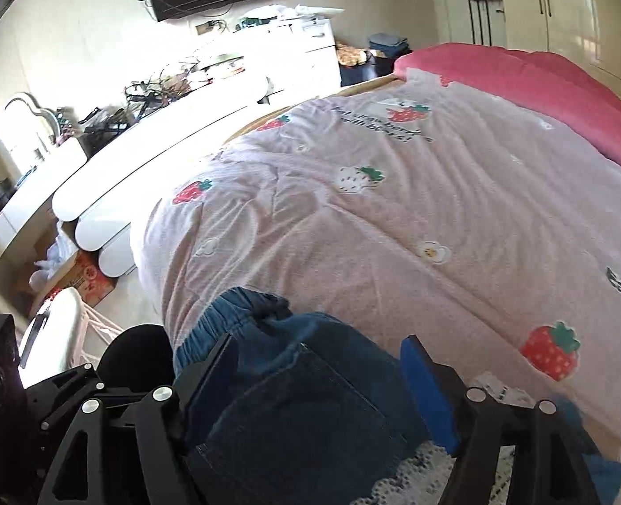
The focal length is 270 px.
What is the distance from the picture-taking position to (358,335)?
0.171 metres

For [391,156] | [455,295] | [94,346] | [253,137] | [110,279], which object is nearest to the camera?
[455,295]

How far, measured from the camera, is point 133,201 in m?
1.059

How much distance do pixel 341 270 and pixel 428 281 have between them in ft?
0.268

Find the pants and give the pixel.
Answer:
[295,404]

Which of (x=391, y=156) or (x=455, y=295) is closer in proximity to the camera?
(x=455, y=295)

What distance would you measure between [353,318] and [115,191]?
4.093 feet

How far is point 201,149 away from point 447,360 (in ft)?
4.224

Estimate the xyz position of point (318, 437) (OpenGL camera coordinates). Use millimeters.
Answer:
(5, -117, -143)

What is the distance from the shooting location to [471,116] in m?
0.429

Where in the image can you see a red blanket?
(543, 88)

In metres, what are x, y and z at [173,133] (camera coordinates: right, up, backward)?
(-0.632, 0.557, -1.061)

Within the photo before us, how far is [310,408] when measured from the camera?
15.1 cm

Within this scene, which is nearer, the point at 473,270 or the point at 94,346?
the point at 473,270

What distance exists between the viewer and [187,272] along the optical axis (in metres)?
0.303

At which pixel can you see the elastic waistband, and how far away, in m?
(219, 324), 0.180 m

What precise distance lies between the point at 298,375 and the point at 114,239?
1315mm

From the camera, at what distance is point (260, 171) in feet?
1.359

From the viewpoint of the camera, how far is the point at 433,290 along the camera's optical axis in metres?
0.217

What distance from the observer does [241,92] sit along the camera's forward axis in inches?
46.17
